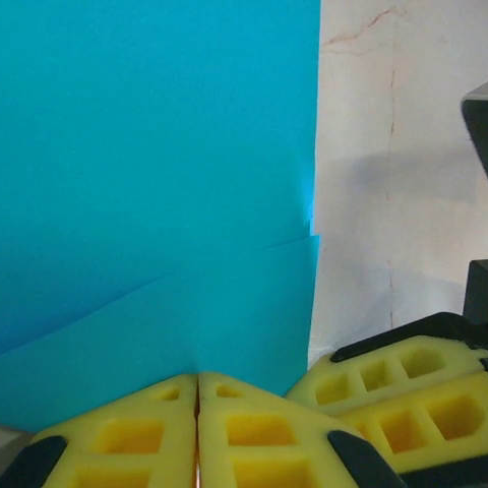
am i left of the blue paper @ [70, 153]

no

